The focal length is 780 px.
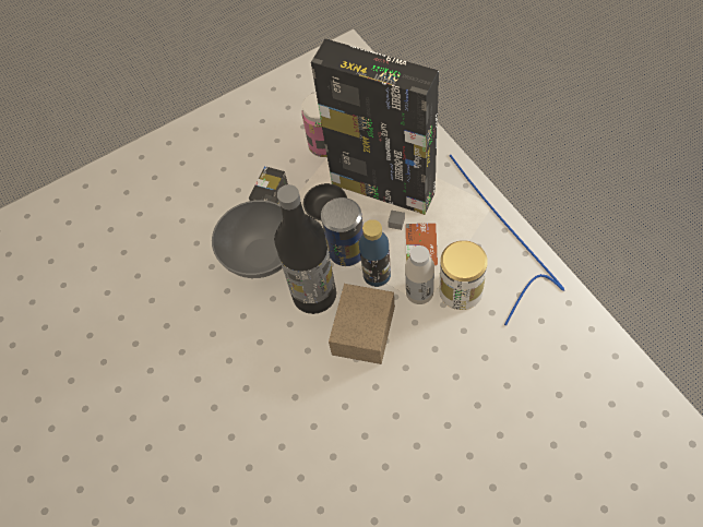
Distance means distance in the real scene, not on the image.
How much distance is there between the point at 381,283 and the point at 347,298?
0.282 feet

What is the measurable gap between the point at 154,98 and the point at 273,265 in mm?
1526

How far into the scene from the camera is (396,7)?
2.80 metres

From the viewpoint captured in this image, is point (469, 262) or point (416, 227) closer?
point (469, 262)

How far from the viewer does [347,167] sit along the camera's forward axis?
1.36 metres

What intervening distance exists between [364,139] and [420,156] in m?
0.10

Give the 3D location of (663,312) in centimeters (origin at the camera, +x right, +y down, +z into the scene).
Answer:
(87.4, 13.7, 214.8)

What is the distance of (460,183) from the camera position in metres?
1.42

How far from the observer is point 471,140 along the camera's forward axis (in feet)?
8.17

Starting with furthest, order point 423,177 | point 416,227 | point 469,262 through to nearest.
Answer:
point 416,227 → point 423,177 → point 469,262

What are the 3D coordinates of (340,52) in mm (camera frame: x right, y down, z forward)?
(-17, -313, 1165)

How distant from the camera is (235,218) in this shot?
1368 millimetres

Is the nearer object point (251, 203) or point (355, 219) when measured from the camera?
point (355, 219)

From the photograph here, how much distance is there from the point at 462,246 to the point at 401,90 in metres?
0.26

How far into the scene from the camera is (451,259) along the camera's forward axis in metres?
1.21

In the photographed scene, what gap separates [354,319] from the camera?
1237mm

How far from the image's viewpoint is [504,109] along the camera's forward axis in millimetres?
2540
